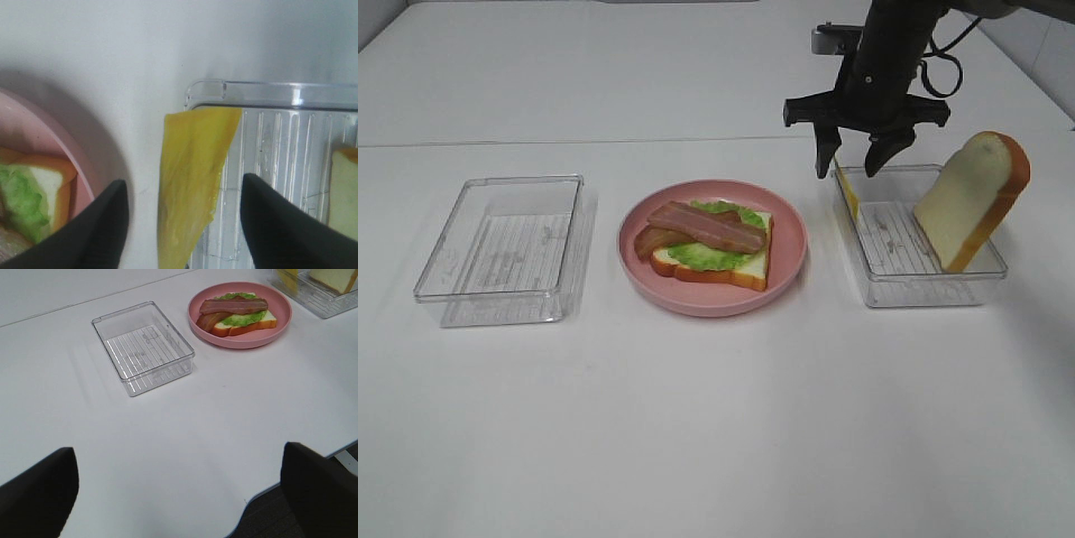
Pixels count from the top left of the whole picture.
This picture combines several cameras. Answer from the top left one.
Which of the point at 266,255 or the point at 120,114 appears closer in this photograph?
the point at 266,255

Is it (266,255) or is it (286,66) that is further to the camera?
(286,66)

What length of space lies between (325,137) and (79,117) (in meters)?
0.16

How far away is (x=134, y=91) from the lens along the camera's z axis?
22.9 cm

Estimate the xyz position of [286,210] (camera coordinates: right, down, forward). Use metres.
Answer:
(0.028, 0.020, 0.091)

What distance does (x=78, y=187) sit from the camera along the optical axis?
23.6cm

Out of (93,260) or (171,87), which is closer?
(93,260)

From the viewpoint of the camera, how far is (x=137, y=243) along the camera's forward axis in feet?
0.84

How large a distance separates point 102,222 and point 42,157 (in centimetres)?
16.0

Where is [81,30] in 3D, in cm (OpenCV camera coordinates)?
(-6.5, -6.9, 22.8)

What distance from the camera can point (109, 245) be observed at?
0.314 feet

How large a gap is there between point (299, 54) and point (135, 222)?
0.16 metres

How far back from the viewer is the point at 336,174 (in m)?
0.21

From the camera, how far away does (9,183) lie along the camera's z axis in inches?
8.58

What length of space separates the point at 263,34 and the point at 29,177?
0.17 meters

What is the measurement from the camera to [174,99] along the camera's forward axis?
0.744 ft

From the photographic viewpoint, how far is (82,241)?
7.9 centimetres
